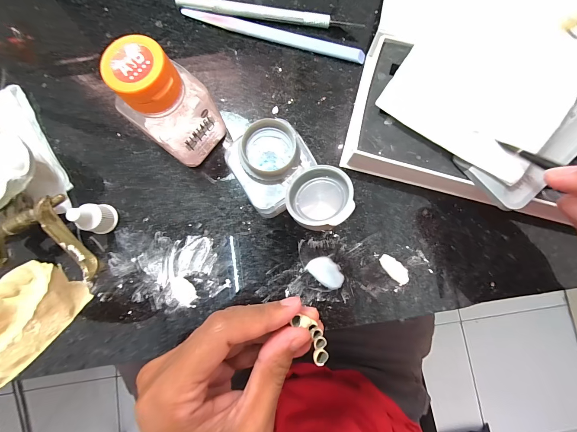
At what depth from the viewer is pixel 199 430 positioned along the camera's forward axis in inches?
4.76

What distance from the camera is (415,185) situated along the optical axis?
18.4 centimetres

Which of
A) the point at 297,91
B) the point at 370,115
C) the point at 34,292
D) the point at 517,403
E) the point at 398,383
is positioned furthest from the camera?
the point at 517,403

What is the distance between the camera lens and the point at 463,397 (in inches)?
34.10

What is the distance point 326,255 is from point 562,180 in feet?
0.404

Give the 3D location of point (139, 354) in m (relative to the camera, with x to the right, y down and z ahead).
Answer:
(-0.098, 0.091, 0.169)

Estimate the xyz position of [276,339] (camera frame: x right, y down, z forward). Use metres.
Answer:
(-0.006, 0.067, 0.139)

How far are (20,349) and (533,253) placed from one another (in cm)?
28.8

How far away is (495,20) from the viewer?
0.564ft

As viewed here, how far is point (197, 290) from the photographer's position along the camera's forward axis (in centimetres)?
17.3

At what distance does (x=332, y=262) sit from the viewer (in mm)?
177

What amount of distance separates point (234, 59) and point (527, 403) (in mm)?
1488

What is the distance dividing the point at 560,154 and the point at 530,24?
0.088 meters

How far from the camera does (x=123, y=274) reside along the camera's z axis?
0.173m

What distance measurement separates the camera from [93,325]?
6.72 inches

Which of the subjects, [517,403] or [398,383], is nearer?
[398,383]

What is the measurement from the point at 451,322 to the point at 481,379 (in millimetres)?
423

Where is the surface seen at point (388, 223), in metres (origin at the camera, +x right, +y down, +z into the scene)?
(0.070, 0.005, 0.181)

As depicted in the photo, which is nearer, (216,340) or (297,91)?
(216,340)

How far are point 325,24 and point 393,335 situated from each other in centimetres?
41.9

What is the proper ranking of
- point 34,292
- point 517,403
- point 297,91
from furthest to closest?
point 517,403
point 297,91
point 34,292

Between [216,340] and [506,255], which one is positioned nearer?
[216,340]

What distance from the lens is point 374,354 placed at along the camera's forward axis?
403 millimetres
